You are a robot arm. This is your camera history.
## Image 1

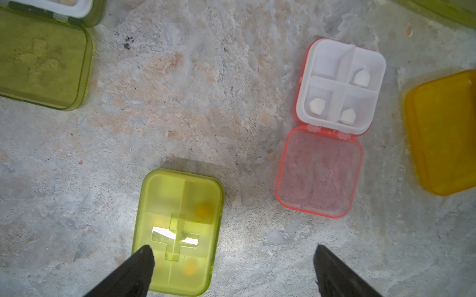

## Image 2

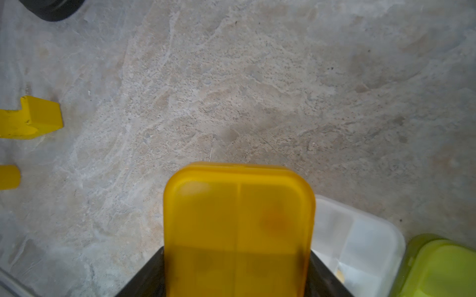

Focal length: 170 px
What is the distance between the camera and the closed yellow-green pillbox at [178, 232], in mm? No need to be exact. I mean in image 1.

about 139 mm

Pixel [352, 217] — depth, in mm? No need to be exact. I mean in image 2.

about 135 mm

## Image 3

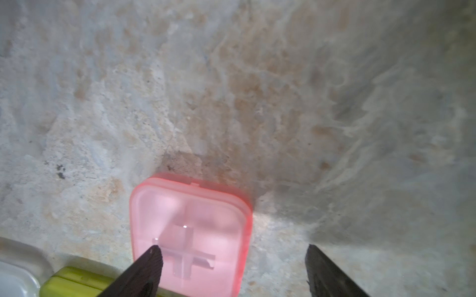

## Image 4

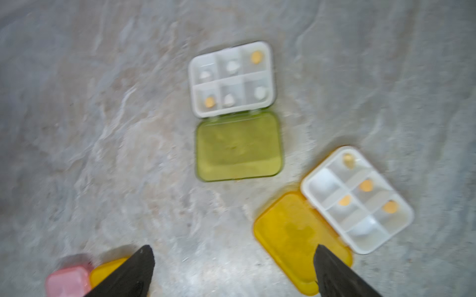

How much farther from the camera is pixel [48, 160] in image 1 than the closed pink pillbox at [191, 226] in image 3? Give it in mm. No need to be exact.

54 mm

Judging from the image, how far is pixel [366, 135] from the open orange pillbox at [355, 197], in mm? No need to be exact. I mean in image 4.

about 66 mm

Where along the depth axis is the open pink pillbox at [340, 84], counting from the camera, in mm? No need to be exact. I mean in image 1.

about 148 mm

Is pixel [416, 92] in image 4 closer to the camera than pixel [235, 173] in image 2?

nope

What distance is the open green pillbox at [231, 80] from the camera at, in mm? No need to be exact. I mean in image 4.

about 198 mm

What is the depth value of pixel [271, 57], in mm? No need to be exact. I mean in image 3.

about 81 mm

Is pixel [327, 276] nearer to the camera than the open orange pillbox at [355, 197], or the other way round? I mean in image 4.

pixel [327, 276]

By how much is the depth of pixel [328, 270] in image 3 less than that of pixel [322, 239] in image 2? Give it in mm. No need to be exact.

66 mm

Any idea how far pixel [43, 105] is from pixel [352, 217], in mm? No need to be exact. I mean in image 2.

about 339 mm

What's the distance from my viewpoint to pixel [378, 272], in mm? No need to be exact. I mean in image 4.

about 187 mm

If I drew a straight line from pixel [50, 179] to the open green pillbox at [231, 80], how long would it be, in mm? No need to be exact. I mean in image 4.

about 324 mm

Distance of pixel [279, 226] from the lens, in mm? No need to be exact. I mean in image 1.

about 163 mm

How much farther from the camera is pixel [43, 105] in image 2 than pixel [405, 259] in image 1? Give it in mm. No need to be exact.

26 mm

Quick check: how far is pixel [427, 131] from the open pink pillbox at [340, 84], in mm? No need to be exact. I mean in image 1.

about 94 mm

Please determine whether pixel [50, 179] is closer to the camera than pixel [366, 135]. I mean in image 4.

nope

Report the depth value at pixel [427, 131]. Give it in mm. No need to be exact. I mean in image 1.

about 156 mm

